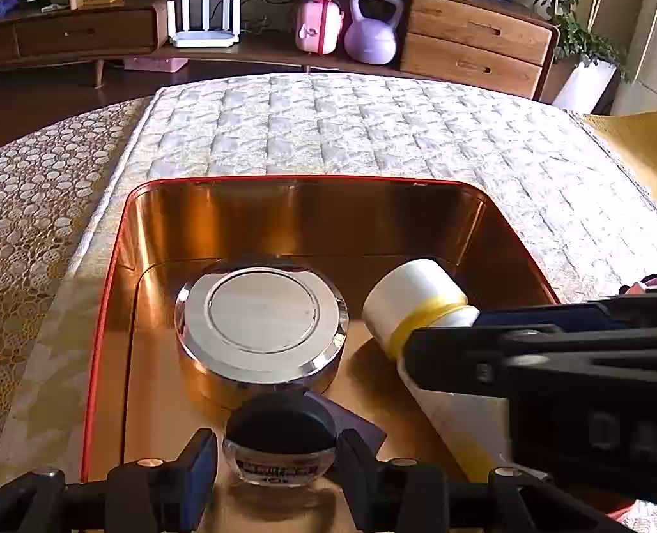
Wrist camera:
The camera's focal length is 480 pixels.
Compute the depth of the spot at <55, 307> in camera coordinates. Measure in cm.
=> 23.0 centimetres
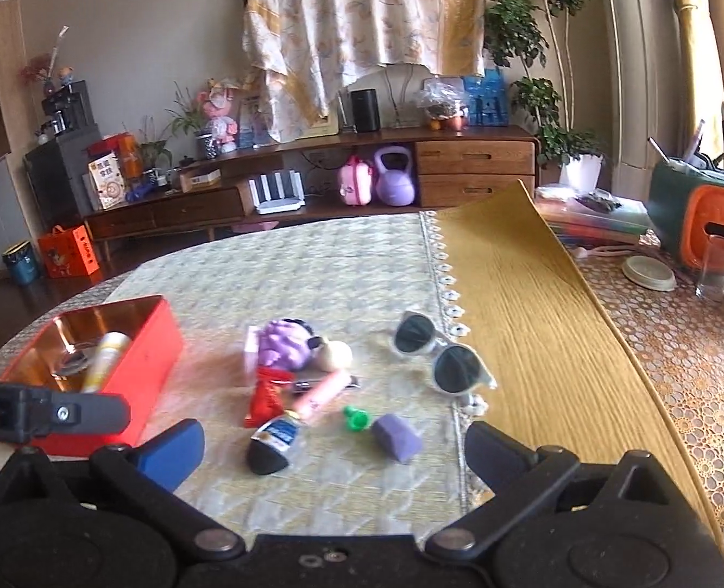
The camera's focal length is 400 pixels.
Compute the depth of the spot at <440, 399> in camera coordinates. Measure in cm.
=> 31.6 centimetres
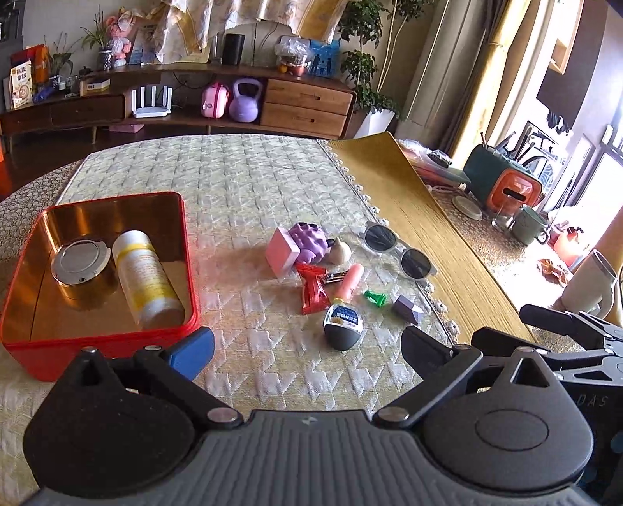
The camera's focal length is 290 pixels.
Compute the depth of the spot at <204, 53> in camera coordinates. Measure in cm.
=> 137.4 centimetres
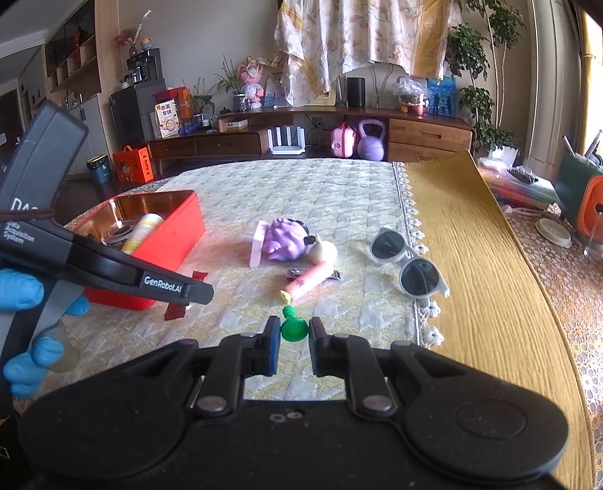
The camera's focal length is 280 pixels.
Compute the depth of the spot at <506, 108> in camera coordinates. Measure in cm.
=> 115.9 centimetres
